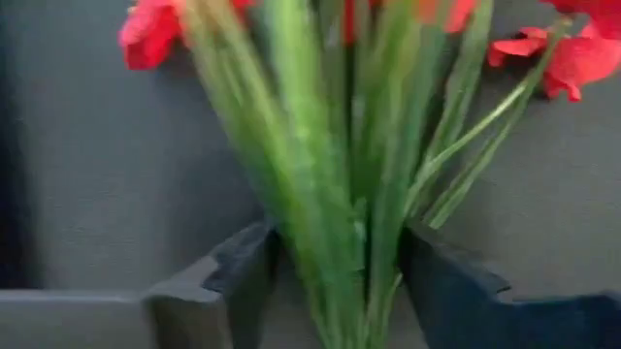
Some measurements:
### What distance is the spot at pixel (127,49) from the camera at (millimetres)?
97 mm.

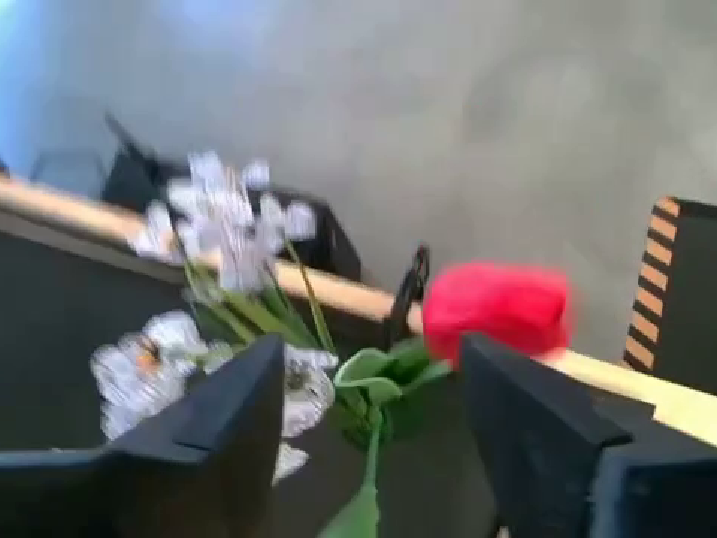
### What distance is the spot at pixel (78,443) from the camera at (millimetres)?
469 mm.

